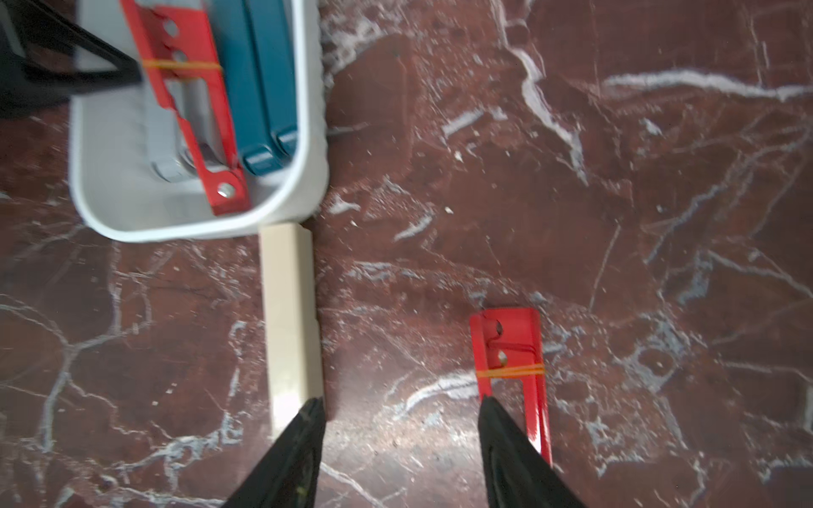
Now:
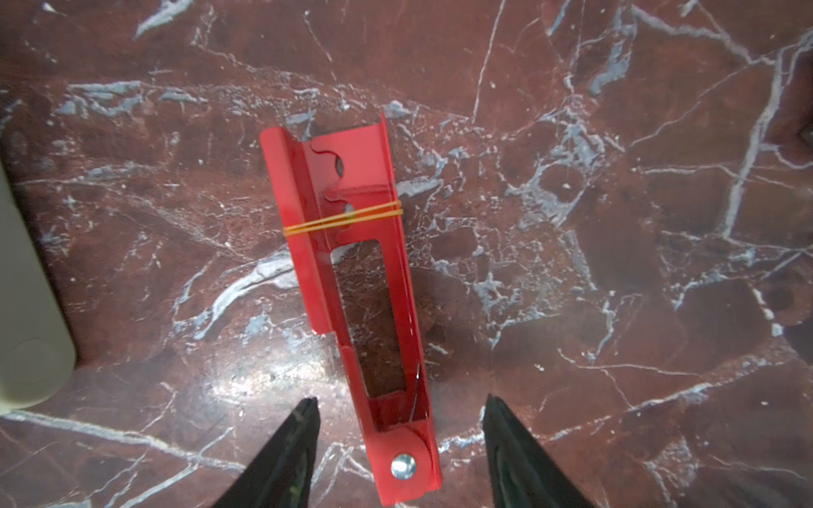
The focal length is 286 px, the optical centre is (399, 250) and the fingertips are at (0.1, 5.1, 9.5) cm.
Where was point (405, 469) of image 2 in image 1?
out of view
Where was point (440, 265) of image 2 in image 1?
[561, 404]
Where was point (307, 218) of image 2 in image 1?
[489, 367]
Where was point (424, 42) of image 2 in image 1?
[558, 259]
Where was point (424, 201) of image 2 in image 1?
[552, 357]
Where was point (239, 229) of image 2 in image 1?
[431, 355]
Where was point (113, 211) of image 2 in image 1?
[362, 332]
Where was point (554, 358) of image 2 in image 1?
[651, 498]
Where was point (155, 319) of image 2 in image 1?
[372, 402]
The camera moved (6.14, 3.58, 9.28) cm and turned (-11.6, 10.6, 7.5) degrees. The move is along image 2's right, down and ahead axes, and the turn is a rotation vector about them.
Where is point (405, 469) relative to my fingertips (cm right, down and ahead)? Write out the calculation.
In image 1: out of view, so can't triangulate
Depth by eye ≈ 12.2 cm
Right of the camera ≈ 0.2 cm
Down from the camera ≈ 8.7 cm
From the fingertips = (right, down, depth) - fingertips = (0.2, 8.7, 12.2) - (0.1, 5.1, 9.5) = (0.1, 3.6, 2.7) cm
Between the fingers? no
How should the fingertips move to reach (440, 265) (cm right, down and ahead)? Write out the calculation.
In image 1: (561, 404)
Lens distortion: small
Corrected for the turn = (561, 404) rotated by (11.6, -10.6, -7.5) degrees = (501, 311)
Shift in x = 501 - 440 = 61 px
Pixels from centre = 501 - 399 = 102 px
Depth = (focal length · move right - pixels from centre · move ahead) / shift = (286 · 6.14 - 102 · 9.28) / 61 = (1756.04 - 946.56) / 61 = 809.48 / 61 = 13.3 cm
Right of the camera = (x - centre x) · depth / focal length = (440 - 399) · 13.3 / 286 = 1.9 cm
Down from the camera = (y - centre y) · depth / focal length = (265 - 250) · 13.3 / 286 = 0.7 cm
From the fingertips = (right, down, depth) - fingertips = (1.9, 0.7, 13.3) - (0.1, 5.1, 9.5) = (1.8, -4.4, 3.8) cm
Between the fingers? no
